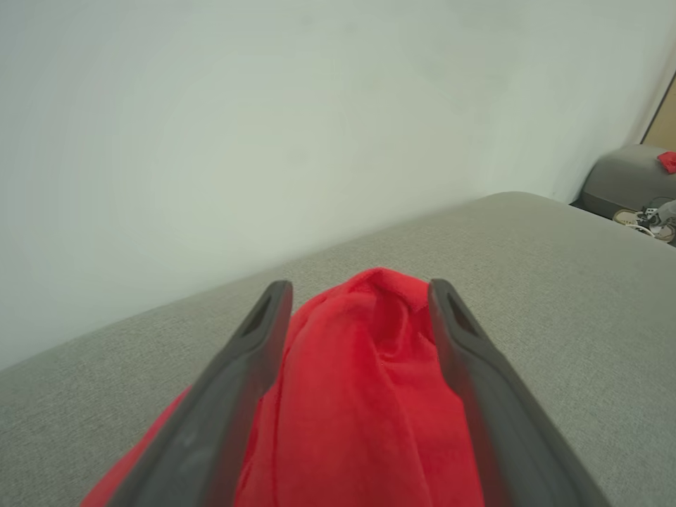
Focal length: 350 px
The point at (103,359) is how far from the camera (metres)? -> 0.248m
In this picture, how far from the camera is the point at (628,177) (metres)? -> 1.288m
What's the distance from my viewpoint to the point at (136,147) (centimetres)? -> 30.3cm
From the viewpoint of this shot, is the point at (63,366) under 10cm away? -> no
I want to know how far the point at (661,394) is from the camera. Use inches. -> 9.4in
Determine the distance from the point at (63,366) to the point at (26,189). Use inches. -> 5.3in
